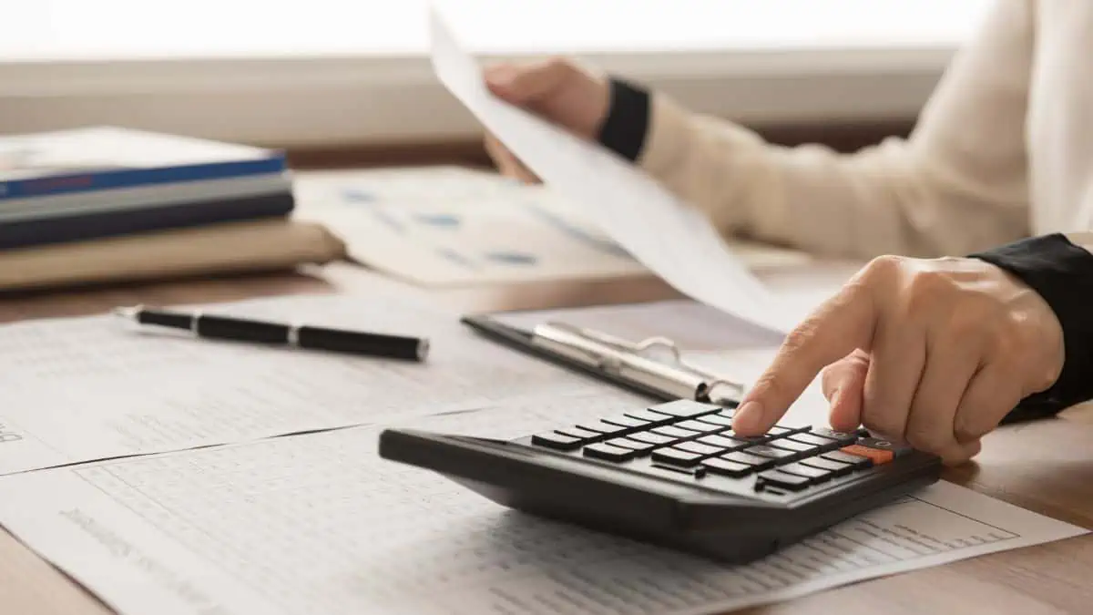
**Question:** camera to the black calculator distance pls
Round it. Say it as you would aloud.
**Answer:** twenty-eight inches

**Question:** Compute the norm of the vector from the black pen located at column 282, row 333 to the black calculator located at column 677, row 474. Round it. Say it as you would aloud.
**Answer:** eleven inches

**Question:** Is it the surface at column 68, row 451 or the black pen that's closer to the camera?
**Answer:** the surface at column 68, row 451

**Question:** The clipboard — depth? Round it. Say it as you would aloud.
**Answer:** thirty-six inches

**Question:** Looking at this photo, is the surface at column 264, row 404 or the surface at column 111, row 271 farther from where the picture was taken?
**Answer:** the surface at column 111, row 271

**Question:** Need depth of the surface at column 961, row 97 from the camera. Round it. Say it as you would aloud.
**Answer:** fifty-three inches

